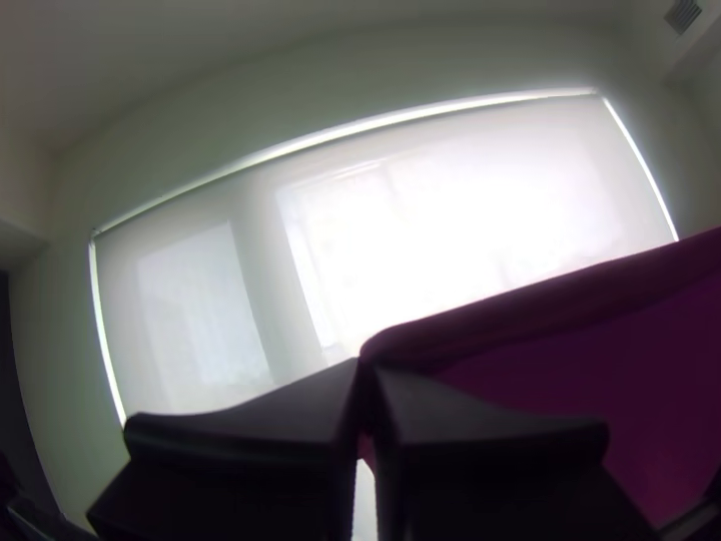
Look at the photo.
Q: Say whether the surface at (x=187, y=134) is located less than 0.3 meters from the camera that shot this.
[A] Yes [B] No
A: B
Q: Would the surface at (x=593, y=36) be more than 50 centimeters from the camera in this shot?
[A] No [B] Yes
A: B
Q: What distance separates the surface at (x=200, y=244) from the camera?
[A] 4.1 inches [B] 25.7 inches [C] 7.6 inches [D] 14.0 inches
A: B
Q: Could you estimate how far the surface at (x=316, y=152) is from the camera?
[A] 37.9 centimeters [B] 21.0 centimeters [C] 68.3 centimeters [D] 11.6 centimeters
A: C
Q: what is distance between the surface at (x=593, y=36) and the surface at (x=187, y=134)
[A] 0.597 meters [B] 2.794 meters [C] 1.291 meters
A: C
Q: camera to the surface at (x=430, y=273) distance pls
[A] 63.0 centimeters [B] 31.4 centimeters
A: A
